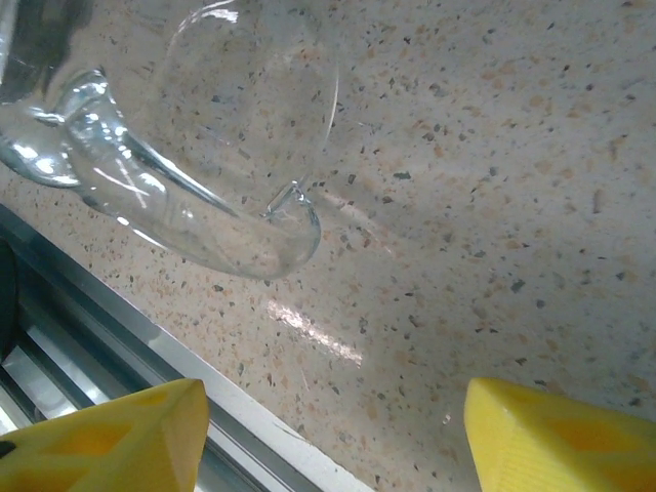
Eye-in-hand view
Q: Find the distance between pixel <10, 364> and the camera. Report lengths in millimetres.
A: 234 millimetres
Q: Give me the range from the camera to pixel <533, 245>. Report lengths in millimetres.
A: 111 millimetres
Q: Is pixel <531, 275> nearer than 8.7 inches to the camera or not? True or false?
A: true
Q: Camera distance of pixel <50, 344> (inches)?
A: 8.6 inches
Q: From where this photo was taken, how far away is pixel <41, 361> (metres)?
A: 0.220 metres
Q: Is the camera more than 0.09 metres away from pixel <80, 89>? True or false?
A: true
